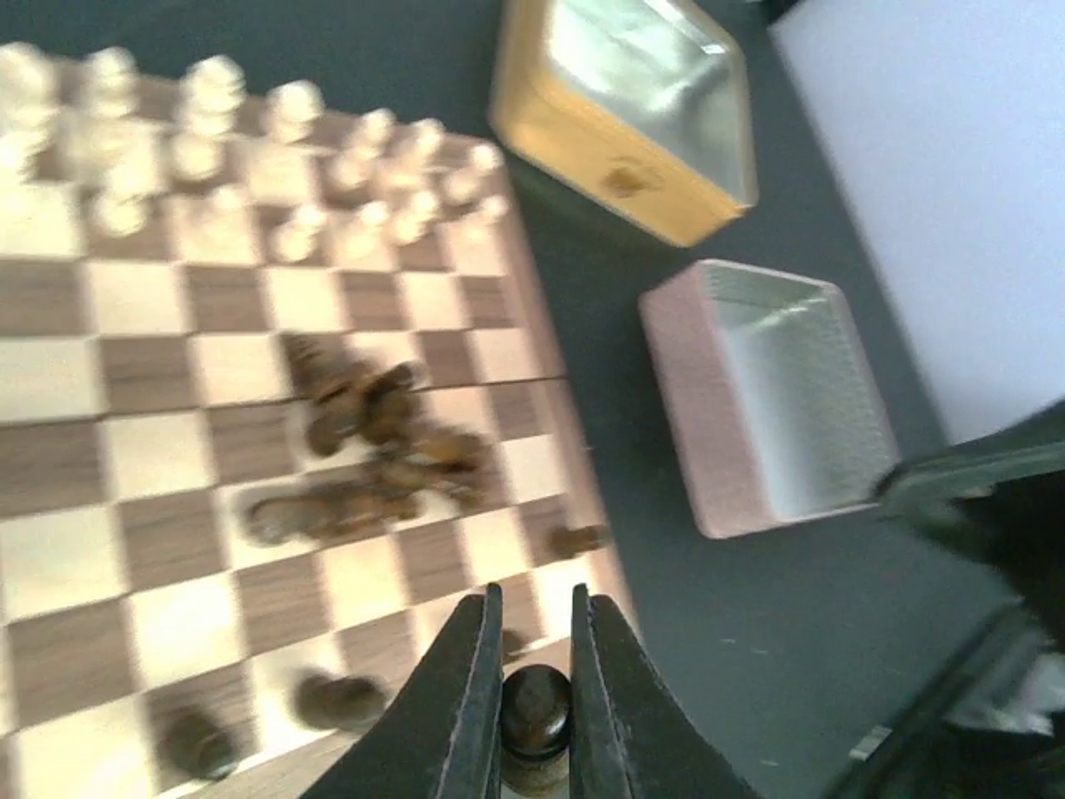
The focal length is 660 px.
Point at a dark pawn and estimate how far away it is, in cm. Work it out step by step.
Pixel: (350, 703)
Edge pixels: (338, 728), (342, 679)
Size in the image = sqrt((342 - 338)**2 + (728 - 679)**2) = 49 px
Actual size ~ 1.4 cm
Depth = focal length * actual size / size in the image = 660 * 1.4 / 49 = 18.9 cm
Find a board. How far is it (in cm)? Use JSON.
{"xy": [153, 420], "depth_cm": 22.2}
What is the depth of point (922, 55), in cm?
69.5
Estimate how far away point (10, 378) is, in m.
0.202
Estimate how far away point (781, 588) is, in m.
0.433
